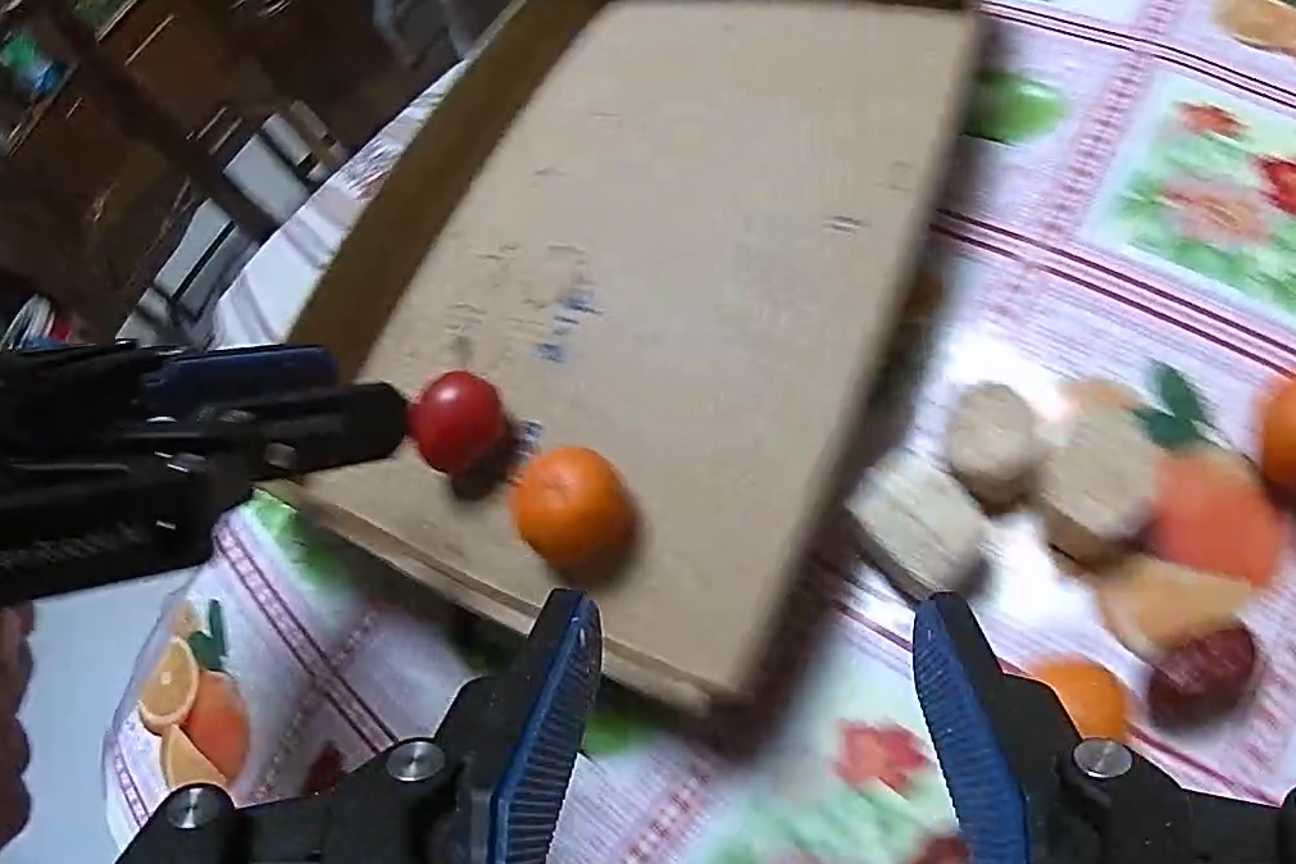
width of the orange @ column 571, row 504: 3.3 centimetres
Distance (the tomato @ column 456, row 422, the shallow cardboard tray @ column 663, row 208): 11.0 centimetres
camera depth of the tomato @ column 456, row 422: 23.2 centimetres
